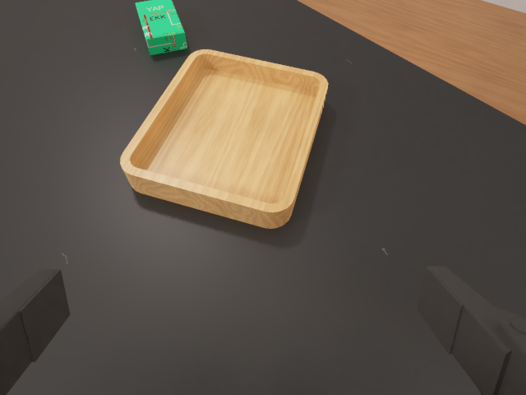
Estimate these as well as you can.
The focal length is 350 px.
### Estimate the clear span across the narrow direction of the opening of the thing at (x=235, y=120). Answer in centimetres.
8.9

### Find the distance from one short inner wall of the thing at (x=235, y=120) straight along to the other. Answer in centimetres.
10.5

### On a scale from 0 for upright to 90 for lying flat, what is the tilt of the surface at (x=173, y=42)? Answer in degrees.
0

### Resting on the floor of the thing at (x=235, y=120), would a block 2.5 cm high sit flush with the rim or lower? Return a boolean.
False

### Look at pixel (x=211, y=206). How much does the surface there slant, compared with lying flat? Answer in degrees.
90

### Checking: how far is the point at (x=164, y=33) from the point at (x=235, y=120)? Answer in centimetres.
9.8

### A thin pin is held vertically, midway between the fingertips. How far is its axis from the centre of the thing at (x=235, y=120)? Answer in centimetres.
12.4

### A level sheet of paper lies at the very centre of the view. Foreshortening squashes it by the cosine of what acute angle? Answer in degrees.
33

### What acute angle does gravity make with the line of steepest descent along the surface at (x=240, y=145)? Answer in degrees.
90

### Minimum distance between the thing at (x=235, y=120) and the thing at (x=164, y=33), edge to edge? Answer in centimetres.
3.0

